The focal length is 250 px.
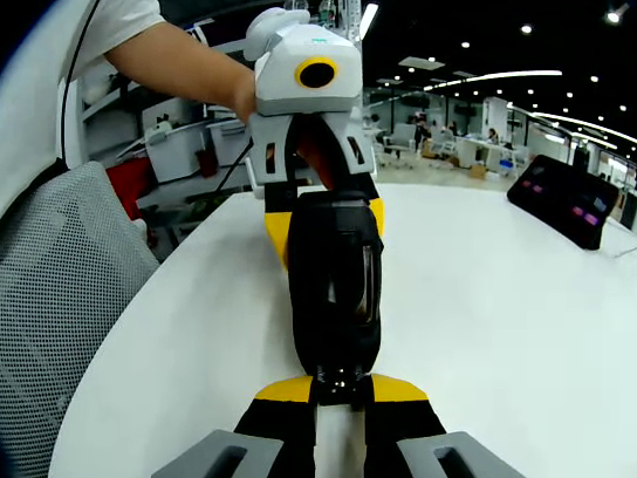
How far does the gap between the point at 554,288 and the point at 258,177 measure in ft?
1.03

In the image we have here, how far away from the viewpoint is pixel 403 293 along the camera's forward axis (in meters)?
0.20

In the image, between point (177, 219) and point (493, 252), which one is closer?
point (493, 252)

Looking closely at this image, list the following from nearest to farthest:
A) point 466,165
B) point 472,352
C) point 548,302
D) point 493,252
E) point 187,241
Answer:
1. point 472,352
2. point 548,302
3. point 493,252
4. point 187,241
5. point 466,165

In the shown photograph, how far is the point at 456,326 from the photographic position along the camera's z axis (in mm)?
158

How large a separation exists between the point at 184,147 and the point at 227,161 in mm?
266

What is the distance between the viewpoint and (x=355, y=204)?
0.12 m

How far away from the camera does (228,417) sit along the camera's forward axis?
107 millimetres

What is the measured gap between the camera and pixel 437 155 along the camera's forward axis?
423.7 cm

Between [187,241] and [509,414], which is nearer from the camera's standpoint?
[509,414]

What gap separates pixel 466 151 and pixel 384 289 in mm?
4653

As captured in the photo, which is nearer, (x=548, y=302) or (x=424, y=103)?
(x=548, y=302)

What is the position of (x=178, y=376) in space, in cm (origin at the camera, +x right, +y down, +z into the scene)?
(-9.8, 9.0, 13.0)

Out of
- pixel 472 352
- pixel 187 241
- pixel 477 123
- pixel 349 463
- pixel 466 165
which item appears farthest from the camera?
pixel 477 123

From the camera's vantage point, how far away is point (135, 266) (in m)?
0.24

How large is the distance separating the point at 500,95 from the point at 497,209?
20.321 ft

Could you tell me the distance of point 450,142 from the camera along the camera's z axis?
4.07 m

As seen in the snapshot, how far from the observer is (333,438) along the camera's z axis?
0.10 metres

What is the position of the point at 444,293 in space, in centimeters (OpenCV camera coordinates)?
(11.0, 4.7, 19.3)

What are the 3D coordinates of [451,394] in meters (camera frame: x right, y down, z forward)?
(0.077, 0.092, 0.110)

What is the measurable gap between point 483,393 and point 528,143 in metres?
6.17

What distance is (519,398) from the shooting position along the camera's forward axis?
9.1cm

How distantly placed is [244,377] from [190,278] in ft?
0.47
